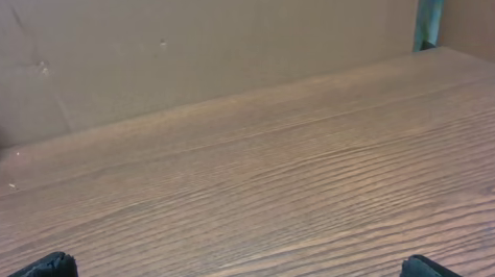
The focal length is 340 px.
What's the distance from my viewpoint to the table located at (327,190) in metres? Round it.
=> 0.36 meters
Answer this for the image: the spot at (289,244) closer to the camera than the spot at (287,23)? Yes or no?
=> yes
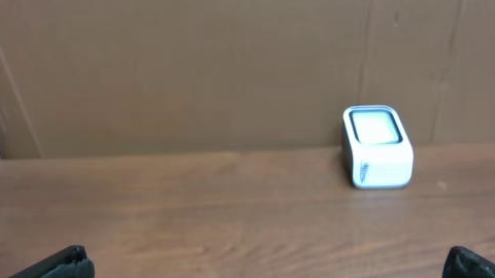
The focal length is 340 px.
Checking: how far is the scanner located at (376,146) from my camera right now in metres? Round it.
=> 0.50 meters
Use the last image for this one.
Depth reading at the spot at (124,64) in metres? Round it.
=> 0.60 meters
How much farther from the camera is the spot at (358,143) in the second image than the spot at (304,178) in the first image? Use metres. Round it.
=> 0.12 meters
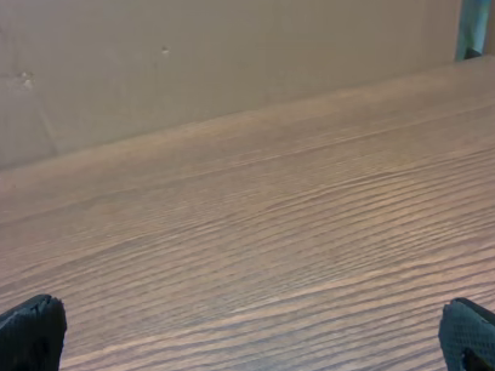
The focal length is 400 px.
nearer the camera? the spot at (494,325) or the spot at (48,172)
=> the spot at (494,325)
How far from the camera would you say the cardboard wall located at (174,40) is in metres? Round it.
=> 0.55 meters
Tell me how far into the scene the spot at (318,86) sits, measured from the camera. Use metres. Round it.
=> 0.63 meters
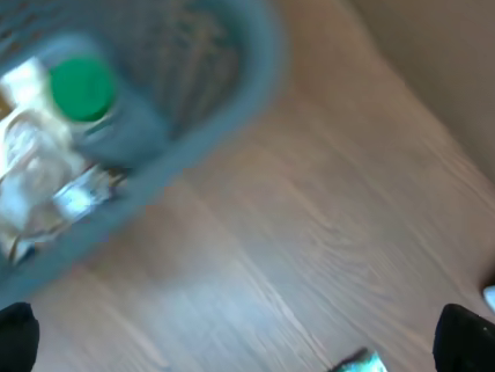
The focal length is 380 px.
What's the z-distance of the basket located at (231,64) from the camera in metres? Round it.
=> 0.27 meters
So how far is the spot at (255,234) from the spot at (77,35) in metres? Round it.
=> 0.34 meters
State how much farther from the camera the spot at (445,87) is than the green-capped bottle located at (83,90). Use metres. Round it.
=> 0.22 meters
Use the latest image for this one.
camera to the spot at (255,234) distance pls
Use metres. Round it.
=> 0.51 meters
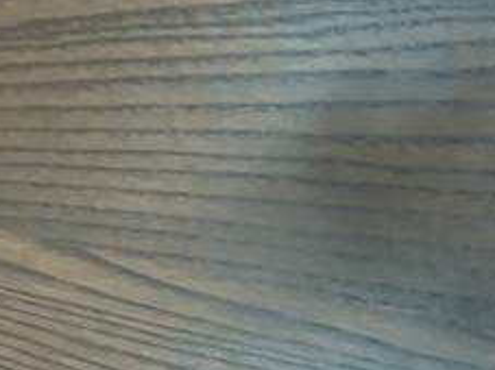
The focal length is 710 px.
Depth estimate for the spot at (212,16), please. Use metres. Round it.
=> 0.23 meters
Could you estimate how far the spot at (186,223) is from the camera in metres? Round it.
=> 0.24 meters
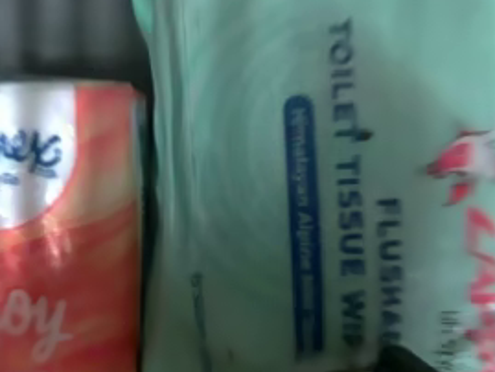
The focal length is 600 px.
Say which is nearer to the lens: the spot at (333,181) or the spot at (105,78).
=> the spot at (333,181)
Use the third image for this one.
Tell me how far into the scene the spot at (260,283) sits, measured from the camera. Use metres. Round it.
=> 0.32 meters
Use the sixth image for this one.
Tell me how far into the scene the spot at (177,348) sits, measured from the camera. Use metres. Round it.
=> 0.11 meters
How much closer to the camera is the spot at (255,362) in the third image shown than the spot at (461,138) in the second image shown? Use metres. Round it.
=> 0.36 meters
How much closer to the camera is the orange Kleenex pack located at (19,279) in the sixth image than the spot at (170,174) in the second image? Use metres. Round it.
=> 0.48 meters
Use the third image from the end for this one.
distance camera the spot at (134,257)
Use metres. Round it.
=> 0.46 meters
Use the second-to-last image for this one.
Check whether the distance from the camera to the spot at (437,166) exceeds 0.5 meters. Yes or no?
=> no
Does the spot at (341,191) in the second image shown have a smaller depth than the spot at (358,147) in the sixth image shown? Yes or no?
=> no
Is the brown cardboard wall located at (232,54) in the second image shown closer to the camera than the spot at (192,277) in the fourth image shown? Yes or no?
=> no
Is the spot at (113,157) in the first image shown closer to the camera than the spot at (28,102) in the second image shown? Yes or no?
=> yes
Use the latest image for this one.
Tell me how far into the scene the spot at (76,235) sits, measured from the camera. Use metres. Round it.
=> 0.10 meters
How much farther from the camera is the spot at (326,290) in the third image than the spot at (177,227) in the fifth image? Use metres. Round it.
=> 0.06 meters
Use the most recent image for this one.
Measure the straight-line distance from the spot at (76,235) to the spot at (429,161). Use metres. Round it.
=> 0.06 meters
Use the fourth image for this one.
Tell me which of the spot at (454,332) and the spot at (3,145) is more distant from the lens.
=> the spot at (3,145)
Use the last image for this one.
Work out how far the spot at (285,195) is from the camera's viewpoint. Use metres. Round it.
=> 0.10 meters
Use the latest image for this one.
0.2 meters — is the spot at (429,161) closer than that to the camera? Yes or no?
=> yes
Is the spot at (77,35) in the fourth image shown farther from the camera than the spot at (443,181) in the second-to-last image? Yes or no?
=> yes
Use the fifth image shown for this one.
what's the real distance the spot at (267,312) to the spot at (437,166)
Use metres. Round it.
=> 0.07 meters
